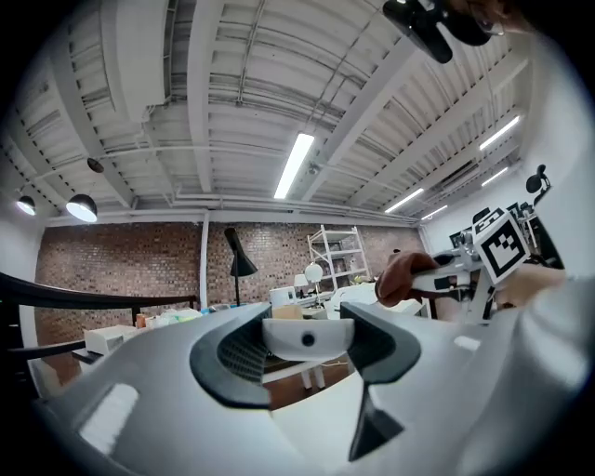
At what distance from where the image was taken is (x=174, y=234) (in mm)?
2103

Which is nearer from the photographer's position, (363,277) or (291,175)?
(363,277)

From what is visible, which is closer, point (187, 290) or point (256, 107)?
point (256, 107)

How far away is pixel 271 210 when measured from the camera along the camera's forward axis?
3078mm

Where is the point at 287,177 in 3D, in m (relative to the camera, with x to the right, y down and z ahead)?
(-0.176, -0.783, 1.824)

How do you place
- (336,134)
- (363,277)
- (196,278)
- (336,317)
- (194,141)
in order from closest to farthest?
(336,317), (363,277), (194,141), (336,134), (196,278)

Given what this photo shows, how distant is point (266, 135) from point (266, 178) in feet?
2.919

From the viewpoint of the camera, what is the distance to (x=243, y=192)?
277.6cm

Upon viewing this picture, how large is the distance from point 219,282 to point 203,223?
1.175 metres

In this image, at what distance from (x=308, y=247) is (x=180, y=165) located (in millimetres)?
2877

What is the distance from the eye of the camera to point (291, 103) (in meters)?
1.354

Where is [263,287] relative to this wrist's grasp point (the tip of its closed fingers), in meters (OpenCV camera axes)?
(-0.680, 0.908, 2.302)

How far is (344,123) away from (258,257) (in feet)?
8.555

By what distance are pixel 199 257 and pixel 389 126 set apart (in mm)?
3916

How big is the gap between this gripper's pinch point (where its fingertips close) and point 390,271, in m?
0.159

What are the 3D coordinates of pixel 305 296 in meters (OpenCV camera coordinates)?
(0.070, 0.918, 1.999)

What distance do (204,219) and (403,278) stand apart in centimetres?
288.1

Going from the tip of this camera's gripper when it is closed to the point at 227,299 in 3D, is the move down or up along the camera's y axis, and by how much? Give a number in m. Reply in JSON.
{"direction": "down", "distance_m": 1.044}

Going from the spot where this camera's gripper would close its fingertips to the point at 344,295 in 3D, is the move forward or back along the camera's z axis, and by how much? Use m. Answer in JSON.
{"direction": "forward", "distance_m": 0.923}

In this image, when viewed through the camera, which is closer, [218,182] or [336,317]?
[336,317]

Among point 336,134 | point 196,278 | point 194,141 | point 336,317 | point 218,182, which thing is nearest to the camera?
point 336,317

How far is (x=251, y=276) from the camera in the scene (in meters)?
2.408

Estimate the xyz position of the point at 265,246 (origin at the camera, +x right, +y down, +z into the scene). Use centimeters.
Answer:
(-69.7, 23.9, 272.4)

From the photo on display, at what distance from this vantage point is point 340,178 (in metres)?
2.859

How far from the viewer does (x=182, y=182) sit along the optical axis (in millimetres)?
2064

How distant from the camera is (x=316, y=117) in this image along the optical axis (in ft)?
5.205

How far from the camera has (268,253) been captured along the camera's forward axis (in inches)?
106.19
